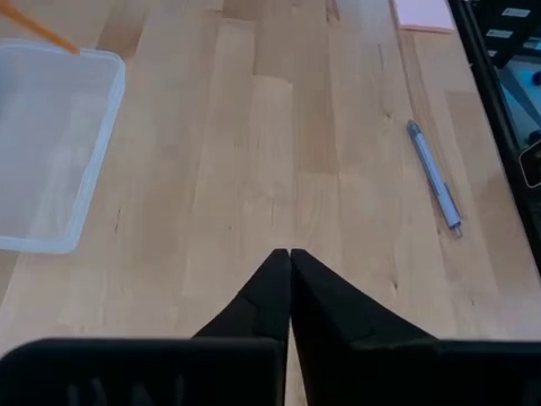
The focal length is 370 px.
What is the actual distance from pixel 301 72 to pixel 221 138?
0.141 m

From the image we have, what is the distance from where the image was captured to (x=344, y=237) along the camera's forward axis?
1.138 feet

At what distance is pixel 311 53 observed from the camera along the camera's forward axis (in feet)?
1.528

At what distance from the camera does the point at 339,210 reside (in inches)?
14.20

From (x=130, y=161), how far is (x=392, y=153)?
0.906 feet

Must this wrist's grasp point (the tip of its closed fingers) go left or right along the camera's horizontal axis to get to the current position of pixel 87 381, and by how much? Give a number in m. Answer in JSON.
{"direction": "left", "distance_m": 0.023}

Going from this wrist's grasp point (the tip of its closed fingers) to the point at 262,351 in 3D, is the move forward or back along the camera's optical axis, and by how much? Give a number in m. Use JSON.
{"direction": "back", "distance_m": 0.075}

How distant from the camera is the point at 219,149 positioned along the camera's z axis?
377 millimetres

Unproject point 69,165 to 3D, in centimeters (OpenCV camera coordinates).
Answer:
(-19.6, -3.7, 34.5)

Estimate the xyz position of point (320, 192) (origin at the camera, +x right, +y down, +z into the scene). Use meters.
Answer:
(0.049, -0.011, 0.367)

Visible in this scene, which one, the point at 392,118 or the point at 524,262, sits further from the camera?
the point at 392,118

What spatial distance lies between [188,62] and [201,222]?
0.697 ft

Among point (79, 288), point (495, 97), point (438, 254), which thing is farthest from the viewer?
point (495, 97)

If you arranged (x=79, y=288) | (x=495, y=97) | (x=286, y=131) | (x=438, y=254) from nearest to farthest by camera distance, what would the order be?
(x=79, y=288) < (x=438, y=254) < (x=286, y=131) < (x=495, y=97)

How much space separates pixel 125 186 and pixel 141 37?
0.215 meters

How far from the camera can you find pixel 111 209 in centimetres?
32.9

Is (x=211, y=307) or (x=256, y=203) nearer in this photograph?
(x=211, y=307)

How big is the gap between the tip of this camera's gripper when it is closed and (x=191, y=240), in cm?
22.9

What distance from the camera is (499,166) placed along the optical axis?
1.360 feet

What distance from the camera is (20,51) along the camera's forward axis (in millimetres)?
409

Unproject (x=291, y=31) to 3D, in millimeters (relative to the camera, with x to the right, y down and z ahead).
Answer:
(27, -226, 482)

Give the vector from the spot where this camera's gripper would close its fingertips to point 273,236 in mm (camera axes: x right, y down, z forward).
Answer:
(-3, 11, 228)

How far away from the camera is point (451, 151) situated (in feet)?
1.364

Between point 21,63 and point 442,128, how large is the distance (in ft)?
1.603

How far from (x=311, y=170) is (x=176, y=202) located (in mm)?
140

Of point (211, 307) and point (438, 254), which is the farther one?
point (438, 254)

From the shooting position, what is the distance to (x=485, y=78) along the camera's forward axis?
0.479 meters
